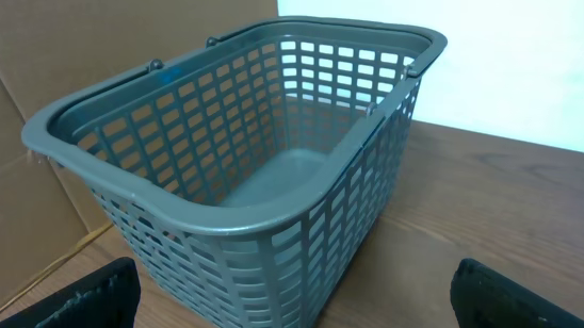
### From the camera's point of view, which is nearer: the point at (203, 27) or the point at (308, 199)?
point at (308, 199)

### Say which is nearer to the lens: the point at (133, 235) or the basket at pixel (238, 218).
basket at pixel (238, 218)

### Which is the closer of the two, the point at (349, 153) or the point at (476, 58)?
point at (349, 153)

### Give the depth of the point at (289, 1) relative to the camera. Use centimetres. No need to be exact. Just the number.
82

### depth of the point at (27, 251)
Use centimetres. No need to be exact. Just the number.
49

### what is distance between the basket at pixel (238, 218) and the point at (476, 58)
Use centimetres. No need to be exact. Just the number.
67

